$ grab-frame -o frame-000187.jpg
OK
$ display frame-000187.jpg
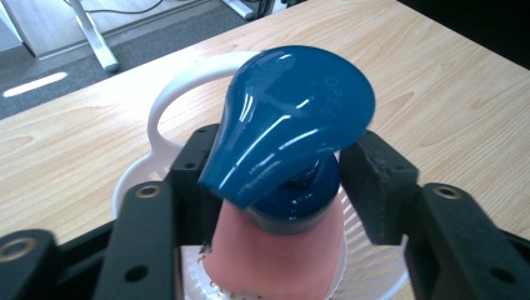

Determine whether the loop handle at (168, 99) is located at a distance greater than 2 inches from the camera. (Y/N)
Y

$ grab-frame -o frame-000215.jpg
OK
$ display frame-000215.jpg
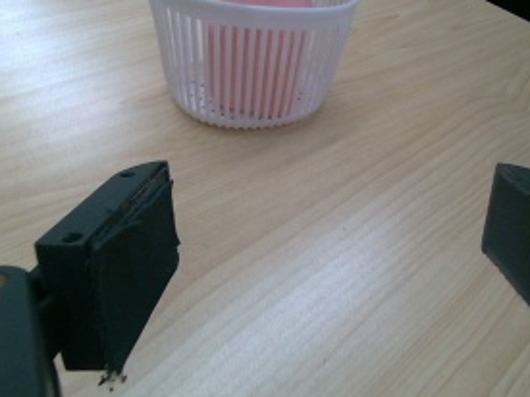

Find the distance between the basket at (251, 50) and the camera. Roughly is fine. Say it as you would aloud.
ten inches

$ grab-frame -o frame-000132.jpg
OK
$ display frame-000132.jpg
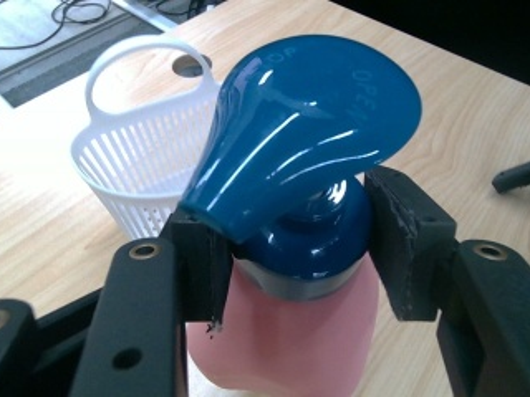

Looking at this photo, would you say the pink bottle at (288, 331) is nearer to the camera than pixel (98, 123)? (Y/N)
Y

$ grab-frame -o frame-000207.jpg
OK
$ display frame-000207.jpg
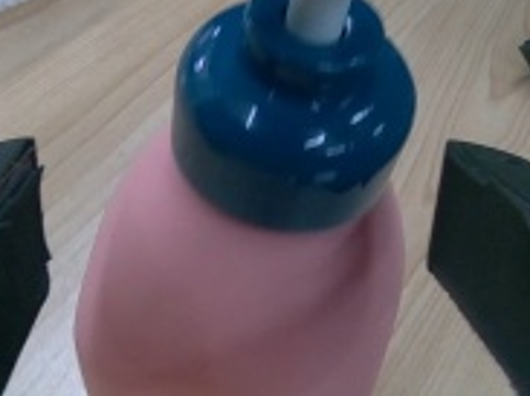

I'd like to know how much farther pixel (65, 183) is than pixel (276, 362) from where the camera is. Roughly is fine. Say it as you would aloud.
four inches

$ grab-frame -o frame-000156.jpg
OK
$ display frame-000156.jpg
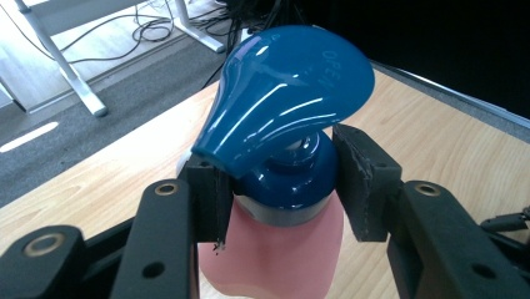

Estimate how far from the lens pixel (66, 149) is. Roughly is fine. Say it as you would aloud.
forty-eight inches

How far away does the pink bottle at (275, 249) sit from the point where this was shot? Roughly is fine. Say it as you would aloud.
four inches

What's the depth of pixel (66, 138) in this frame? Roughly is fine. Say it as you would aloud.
fifty inches

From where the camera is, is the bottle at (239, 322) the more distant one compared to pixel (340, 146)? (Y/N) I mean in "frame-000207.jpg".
Y

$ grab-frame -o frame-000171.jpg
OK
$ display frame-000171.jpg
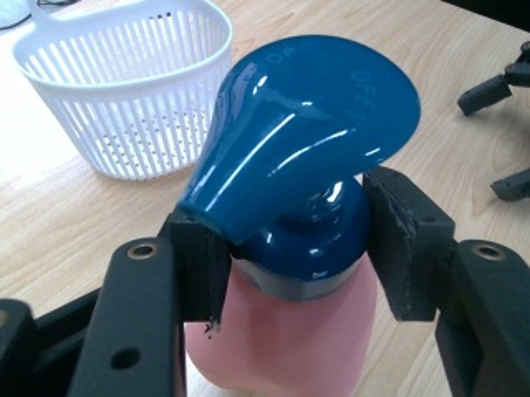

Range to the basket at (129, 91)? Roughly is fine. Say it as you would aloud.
eight inches

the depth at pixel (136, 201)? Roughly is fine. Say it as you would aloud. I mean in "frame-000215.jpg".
four inches

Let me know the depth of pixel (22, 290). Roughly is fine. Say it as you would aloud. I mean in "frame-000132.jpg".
eleven inches

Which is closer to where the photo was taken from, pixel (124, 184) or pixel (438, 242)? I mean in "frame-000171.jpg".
pixel (438, 242)

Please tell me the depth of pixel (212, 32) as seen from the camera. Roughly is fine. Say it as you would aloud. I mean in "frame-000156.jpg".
seventy inches

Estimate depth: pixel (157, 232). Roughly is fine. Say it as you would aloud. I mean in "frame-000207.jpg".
four inches

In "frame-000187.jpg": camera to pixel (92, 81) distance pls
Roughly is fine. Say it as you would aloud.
forty-seven inches

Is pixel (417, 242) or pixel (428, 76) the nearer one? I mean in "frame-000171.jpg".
pixel (417, 242)

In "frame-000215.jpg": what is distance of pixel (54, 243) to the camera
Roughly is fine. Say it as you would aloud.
three inches

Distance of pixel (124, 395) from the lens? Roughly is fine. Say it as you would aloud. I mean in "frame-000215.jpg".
seven inches

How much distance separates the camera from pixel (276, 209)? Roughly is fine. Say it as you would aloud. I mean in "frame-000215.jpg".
ten inches

